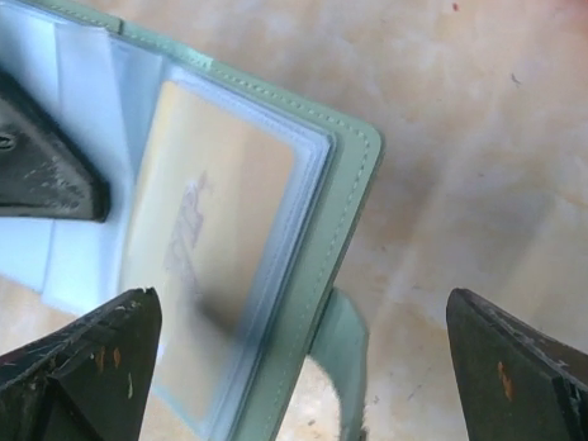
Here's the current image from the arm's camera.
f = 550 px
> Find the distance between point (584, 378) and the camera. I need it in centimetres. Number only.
8.5
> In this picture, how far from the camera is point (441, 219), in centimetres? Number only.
21.8
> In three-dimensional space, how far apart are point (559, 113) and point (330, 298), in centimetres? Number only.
12.5
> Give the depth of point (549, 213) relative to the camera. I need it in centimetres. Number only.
19.5
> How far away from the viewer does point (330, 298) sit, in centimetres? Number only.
14.0
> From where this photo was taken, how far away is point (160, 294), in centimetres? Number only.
16.4
